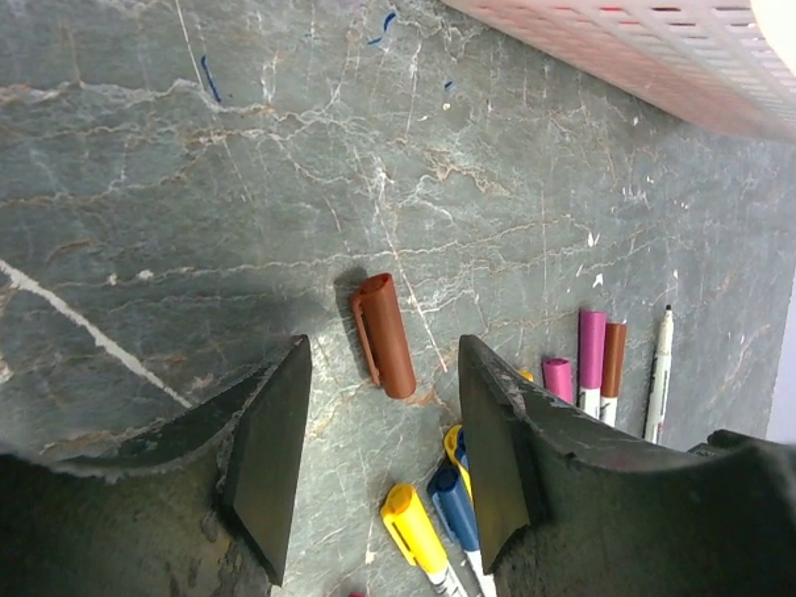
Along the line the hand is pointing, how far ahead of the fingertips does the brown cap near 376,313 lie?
About 1.2cm
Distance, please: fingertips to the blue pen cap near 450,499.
About 8.1cm
